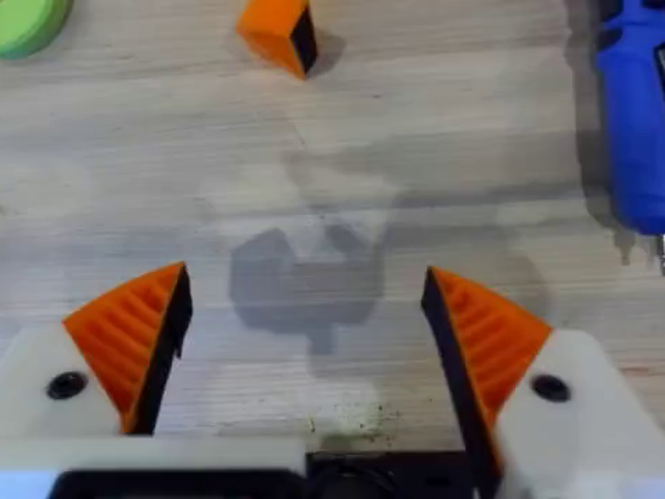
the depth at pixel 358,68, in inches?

11.8

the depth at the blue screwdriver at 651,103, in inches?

10.2

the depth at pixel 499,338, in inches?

5.6

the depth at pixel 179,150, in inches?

12.2

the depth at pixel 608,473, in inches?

3.9

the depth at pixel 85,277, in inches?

12.7

